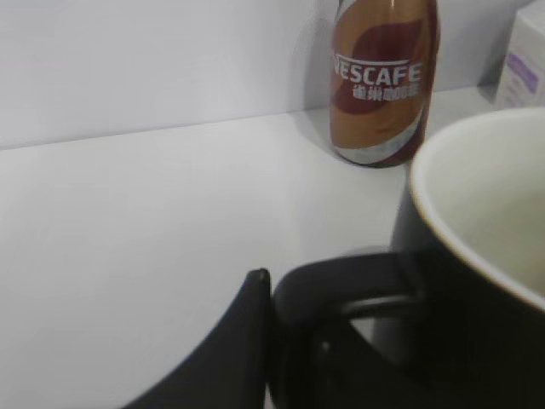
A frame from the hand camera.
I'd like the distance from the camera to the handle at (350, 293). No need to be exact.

~0.09 meters

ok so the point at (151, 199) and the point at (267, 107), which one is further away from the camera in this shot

The point at (267, 107)

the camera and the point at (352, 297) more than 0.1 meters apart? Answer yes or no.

No

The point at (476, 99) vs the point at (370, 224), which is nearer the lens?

The point at (370, 224)

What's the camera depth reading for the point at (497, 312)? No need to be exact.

~0.07 meters

